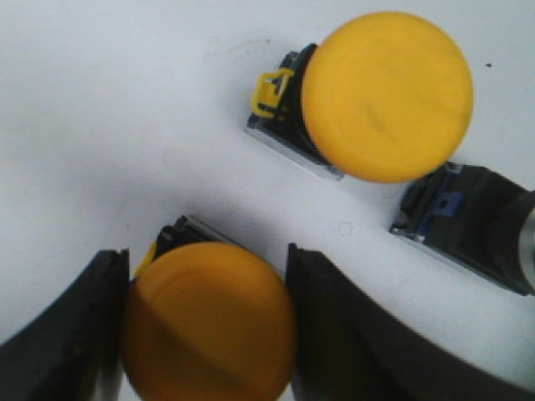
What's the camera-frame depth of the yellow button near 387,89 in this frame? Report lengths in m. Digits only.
0.112
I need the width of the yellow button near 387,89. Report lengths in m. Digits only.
0.038
